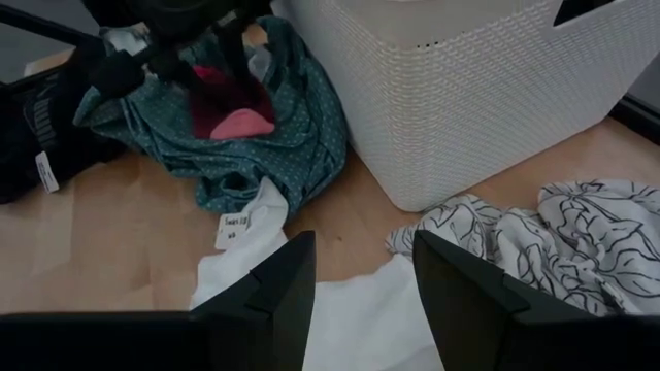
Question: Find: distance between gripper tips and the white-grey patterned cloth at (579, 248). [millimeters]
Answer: 202 mm

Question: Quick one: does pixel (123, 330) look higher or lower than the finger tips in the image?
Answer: lower

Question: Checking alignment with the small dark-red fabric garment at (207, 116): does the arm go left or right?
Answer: left

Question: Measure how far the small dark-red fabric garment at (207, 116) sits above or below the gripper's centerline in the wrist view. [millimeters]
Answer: 6 mm up

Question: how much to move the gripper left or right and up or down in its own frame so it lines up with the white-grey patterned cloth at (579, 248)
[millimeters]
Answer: 159 mm right and 65 mm down

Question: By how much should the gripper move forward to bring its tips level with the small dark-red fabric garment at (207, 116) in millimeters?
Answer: 234 mm

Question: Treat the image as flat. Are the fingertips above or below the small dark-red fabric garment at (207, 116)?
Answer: below

